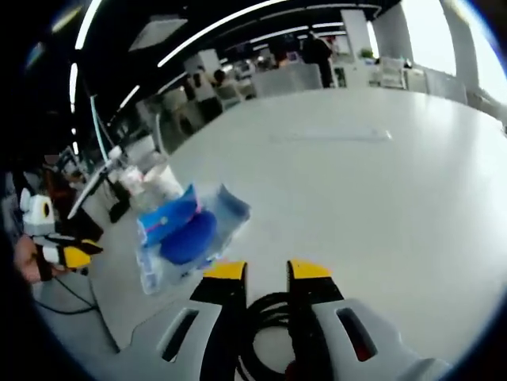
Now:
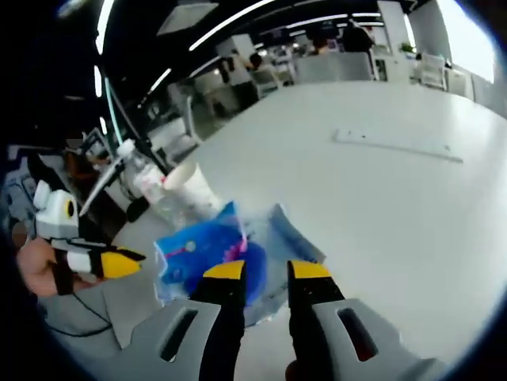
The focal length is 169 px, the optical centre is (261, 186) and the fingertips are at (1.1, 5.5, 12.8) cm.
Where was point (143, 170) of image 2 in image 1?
[127, 169]
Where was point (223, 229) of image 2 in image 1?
[185, 204]
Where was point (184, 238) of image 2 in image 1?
[159, 214]
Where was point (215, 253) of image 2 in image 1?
[180, 220]
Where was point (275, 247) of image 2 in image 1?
[221, 211]
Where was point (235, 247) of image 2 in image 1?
[193, 214]
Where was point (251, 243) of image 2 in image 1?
[206, 211]
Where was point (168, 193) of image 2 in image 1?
[147, 186]
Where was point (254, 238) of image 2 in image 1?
[208, 208]
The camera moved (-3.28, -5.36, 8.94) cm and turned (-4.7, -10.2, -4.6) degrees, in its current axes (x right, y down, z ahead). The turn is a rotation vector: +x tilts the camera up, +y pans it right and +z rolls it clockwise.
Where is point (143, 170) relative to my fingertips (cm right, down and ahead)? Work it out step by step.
Same point in image 1: (127, 169)
Lens distortion: too large to triangulate
Estimated depth: about 22.1 cm
Right of the camera: about -18.7 cm
Down from the camera: about -2.6 cm
Offset = (right, down, depth) - fingertips = (-18.7, -2.6, 22.1) - (1.1, 5.5, 12.8) = (-19.8, -8.1, 9.3) cm
If I closed now, would that point be between the fingertips? no
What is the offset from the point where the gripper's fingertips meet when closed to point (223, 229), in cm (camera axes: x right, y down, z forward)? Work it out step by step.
Same point in image 1: (185, 204)
Lens distortion: small
Without the rotation = (185, 204) rotated by (4.7, 10.2, 4.6) degrees = (218, 185)
Parallax in y = 185 - 229 = -44 px
Pixels from centre = 185 - 186 = -1 px
Depth = (focal length * move down - pixels from centre * move ahead) / parallax = (169 * (-5.36) - (-1) * 8.94) / (-44) = (-905.84 - (-8.94)) / (-44) = -896.9 / (-44) = 20.4 cm
Right of the camera: about -4.8 cm
Down from the camera: about 5.5 cm
Offset = (right, down, depth) - fingertips = (-4.8, 5.5, 20.4) - (1.1, 5.5, 12.8) = (-5.9, 0.0, 7.6) cm
If I closed now, would that point be between the fingertips? no
